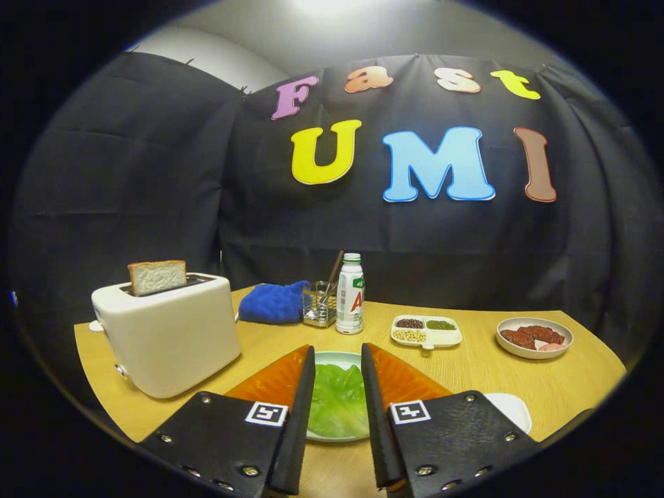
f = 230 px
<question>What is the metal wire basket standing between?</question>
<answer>It stands between the blue cloth and the white bottle with a green cap.</answer>
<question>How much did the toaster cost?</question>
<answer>Can't tell from the photo.</answer>
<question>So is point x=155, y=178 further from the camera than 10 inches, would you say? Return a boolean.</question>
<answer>true</answer>
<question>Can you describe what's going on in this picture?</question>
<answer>A two-fingered gripper is held over a wooden table set with food, a white toaster, a bottle and a blue cloth, in front of a black curtain with colorful letters on it.</answer>
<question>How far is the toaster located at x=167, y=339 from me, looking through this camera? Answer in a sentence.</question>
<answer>Its depth is about 7.7 inches.</answer>
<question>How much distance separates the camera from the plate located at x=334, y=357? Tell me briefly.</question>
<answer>Depth: 12.9 inches.</answer>
